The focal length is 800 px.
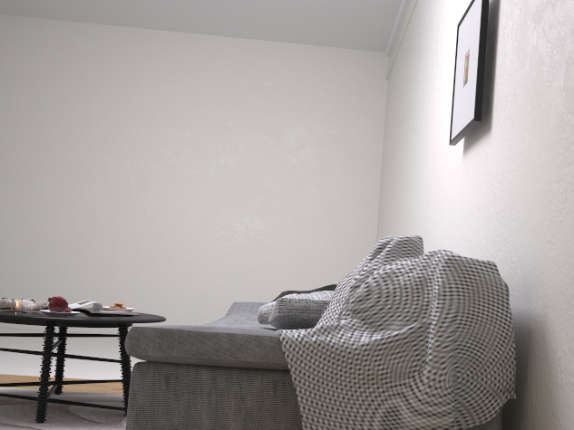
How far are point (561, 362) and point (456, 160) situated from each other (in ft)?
6.52

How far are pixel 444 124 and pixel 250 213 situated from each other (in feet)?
14.5

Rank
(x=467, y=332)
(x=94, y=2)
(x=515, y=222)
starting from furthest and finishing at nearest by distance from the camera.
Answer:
(x=94, y=2) > (x=515, y=222) > (x=467, y=332)

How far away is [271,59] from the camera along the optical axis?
343 inches

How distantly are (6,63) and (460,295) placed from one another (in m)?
7.55

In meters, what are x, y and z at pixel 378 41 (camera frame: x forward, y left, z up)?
(8.33, -0.95, 1.80)

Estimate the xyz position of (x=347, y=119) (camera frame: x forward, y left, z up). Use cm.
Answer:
(864, -65, 103)

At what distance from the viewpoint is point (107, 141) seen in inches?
342

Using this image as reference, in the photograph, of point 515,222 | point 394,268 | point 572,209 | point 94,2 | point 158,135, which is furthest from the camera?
point 158,135

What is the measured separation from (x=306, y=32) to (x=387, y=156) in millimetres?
1545

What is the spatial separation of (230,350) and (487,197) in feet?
4.39

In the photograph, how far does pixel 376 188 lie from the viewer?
8567mm

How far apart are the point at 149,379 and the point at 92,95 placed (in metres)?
6.86

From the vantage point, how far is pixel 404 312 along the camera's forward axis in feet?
7.57

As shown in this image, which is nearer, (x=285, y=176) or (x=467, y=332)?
(x=467, y=332)

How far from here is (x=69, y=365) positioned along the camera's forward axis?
5.56m

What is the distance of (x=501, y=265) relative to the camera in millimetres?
2758

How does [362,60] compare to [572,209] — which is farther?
[362,60]

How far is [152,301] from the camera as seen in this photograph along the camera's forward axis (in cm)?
853

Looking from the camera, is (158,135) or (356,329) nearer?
(356,329)

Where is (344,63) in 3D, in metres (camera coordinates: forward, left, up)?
(8.69, -0.62, 1.62)

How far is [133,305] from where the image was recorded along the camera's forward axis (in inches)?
336

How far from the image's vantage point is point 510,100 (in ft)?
9.34
